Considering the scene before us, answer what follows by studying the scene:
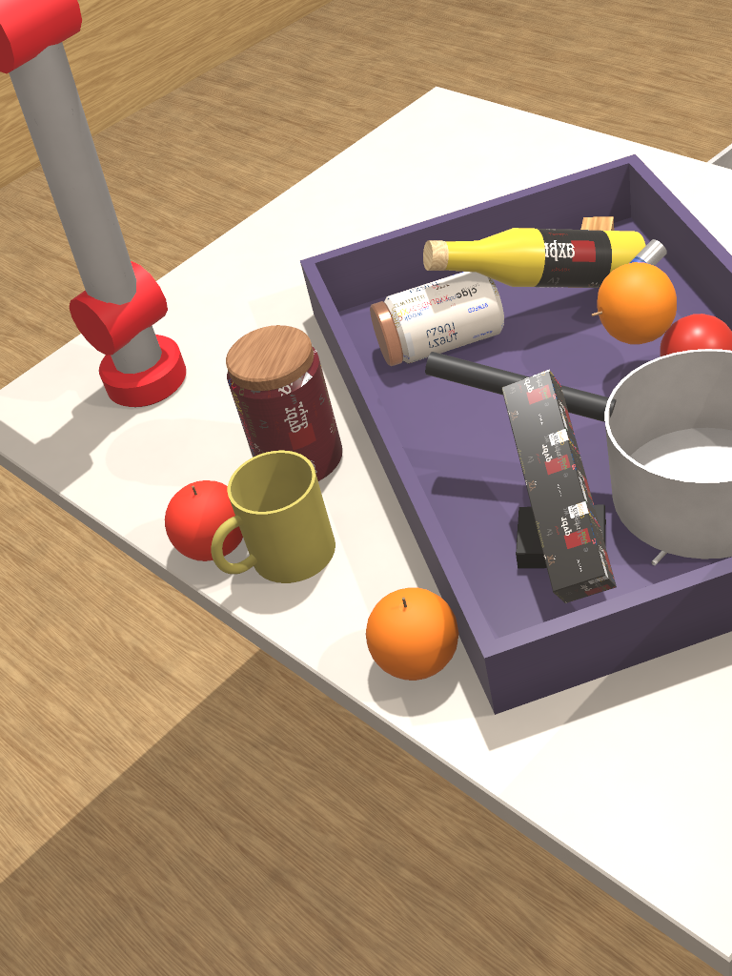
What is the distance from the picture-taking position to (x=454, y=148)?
1666 mm

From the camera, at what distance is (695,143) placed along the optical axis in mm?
3036

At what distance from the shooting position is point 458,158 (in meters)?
1.645

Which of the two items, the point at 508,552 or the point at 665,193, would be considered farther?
the point at 665,193

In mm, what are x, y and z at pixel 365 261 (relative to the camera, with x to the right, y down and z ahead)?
(-1, -252, 1417)

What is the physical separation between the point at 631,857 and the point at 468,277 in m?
0.639

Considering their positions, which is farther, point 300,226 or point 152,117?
point 152,117

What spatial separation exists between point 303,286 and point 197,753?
87.3 cm

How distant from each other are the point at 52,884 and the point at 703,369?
1295mm

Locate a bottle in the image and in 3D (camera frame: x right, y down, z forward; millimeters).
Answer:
(538, 256), at (176, -235, 1295)

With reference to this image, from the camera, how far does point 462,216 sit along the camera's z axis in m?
1.414

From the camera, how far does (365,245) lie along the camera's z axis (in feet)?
4.614

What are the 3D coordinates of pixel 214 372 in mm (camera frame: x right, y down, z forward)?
(-168, -129, 1416)

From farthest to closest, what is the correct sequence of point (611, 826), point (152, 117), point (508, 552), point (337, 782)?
1. point (152, 117)
2. point (337, 782)
3. point (508, 552)
4. point (611, 826)

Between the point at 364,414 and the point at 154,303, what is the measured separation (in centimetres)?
26.5

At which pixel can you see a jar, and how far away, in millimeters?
(437, 317), 1311 millimeters

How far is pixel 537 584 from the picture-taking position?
1.113 metres

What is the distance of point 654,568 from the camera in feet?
3.615

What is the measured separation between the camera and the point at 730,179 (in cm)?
150.2
